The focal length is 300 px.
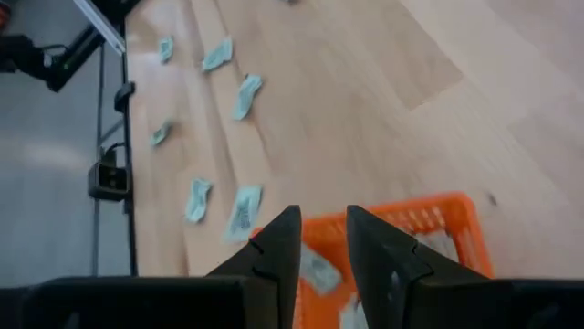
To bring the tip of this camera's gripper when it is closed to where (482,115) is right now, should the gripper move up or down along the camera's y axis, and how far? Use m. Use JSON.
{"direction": "up", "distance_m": 0.056}

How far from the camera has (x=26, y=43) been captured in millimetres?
660

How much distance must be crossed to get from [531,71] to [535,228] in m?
0.111

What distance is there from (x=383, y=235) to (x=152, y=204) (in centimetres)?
39.3

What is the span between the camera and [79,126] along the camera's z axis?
2620 mm

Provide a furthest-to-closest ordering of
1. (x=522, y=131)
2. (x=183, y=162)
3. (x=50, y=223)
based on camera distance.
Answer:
1. (x=50, y=223)
2. (x=183, y=162)
3. (x=522, y=131)

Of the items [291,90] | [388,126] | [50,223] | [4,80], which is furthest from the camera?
[4,80]

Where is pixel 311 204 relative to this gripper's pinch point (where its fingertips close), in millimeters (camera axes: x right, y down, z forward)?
(6, 17, 166)

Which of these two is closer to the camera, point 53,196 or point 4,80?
point 53,196

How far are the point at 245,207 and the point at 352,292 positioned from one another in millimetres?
140

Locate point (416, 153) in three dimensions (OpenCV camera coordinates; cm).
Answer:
(9.9, -1.1, 23.8)

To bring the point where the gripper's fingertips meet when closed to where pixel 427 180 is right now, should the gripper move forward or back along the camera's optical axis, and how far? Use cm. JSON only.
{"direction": "forward", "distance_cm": 11.9}

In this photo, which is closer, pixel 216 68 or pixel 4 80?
pixel 216 68

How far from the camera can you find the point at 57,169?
2.588 m

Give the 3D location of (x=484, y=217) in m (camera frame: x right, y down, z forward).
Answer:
(0.131, 0.035, 0.202)

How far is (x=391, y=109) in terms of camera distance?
0.259 m

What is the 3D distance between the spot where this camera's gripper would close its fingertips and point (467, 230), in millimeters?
102

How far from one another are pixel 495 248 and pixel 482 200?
1.27 inches

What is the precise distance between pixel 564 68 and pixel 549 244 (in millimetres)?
119

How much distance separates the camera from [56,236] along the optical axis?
7.387 ft

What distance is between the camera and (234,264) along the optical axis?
0.207 feet

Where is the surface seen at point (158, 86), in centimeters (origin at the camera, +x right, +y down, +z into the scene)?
(-22.3, -13.1, 48.3)

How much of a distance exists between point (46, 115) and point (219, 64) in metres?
3.693

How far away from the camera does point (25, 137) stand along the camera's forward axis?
3.178 metres

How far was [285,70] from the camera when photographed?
1.115 ft

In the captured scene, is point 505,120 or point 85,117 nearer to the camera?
point 505,120

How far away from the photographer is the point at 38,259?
227.9 cm
